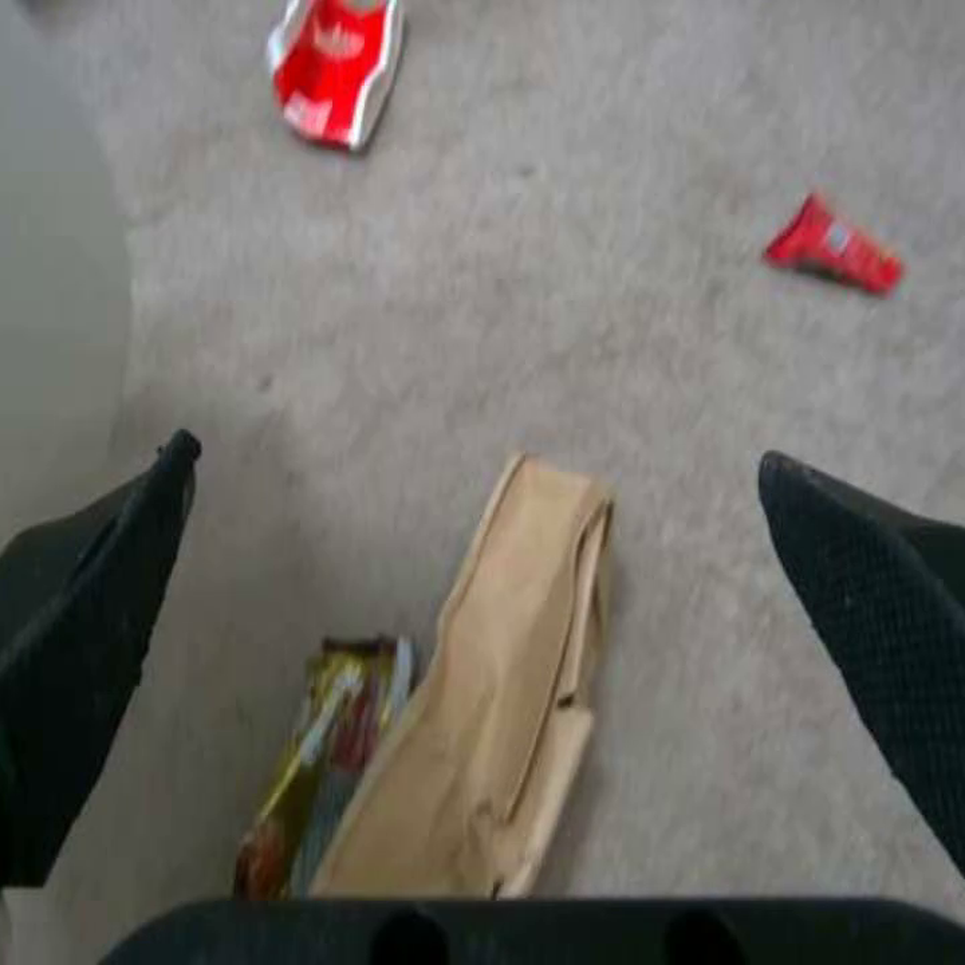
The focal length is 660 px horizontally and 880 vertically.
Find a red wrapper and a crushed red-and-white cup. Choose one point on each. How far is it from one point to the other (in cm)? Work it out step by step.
Red wrapper: pixel (832, 247), depth ≈ 37.9 cm
Crushed red-and-white cup: pixel (335, 66), depth ≈ 48.5 cm
Difference across the image ≈ 33.1 cm
Depth difference = 48.5 − 37.9 = 10.6 cm
Straight-line distance = √(difference across the image² + depth difference²) = √(33.1² + 10.6²) = 34.8 cm
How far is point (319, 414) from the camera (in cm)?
37.7
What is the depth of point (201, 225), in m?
0.447
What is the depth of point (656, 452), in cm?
34.5
